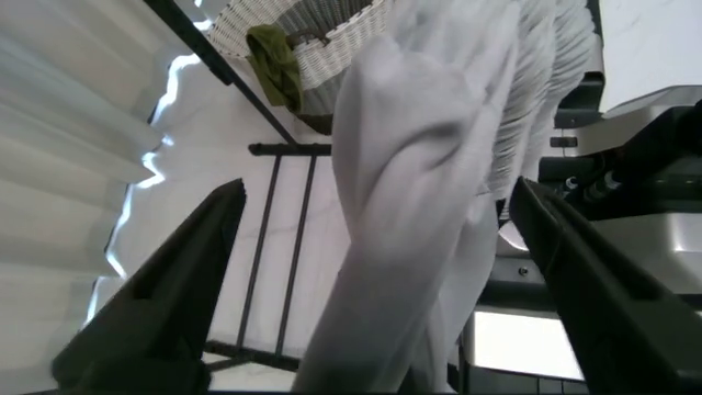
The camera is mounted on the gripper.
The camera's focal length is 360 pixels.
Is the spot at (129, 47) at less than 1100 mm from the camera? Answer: No
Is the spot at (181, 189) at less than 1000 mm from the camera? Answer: No
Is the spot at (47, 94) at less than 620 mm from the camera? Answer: No
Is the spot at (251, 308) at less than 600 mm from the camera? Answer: No
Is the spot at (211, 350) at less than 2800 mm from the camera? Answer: Yes
